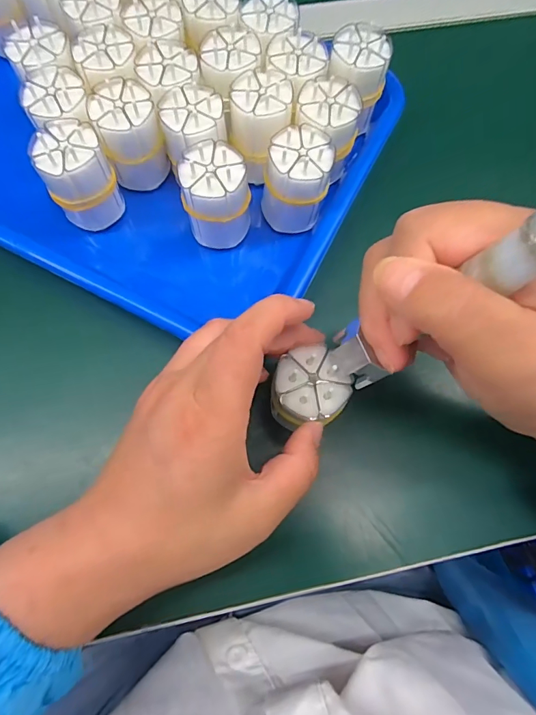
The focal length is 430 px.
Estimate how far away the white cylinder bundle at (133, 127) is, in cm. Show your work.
Edges: (106, 81), (156, 189)
True size ≈ 7.7 cm
Apparent size = √((156 − 106)² + (189 − 81)²) = 119 px
Depth = focal length × true size ÷ apparent size = 430 × 7.7 ÷ 119 = 27.8 cm
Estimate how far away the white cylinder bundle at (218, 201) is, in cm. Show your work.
Edges: (204, 141), (227, 249)
True size ≈ 6.9 cm
Apparent size = √((227 − 204)² + (249 − 141)²) = 110 px
Depth = focal length × true size ÷ apparent size = 430 × 6.9 ÷ 110 = 27.0 cm
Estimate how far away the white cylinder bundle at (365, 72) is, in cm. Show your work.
Edges: (383, 31), (358, 134)
True size ≈ 7.3 cm
Apparent size = √((383 − 358)² + (134 − 31)²) = 106 px
Depth = focal length × true size ÷ apparent size = 430 × 7.3 ÷ 106 = 29.6 cm
